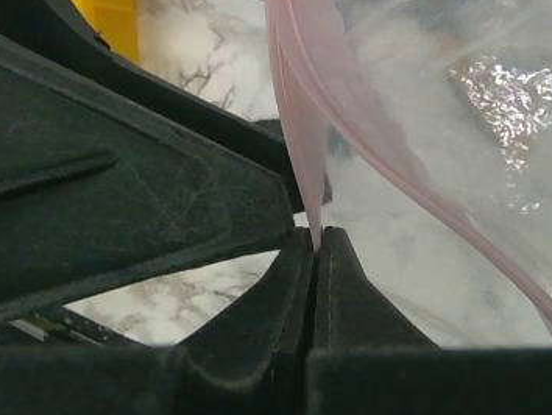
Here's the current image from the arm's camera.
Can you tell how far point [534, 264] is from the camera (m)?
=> 0.322
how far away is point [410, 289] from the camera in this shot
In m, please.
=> 0.369
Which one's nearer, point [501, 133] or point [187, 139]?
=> point [187, 139]
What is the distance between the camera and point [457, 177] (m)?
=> 0.339
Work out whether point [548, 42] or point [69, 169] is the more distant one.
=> point [548, 42]
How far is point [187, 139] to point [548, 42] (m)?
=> 0.254
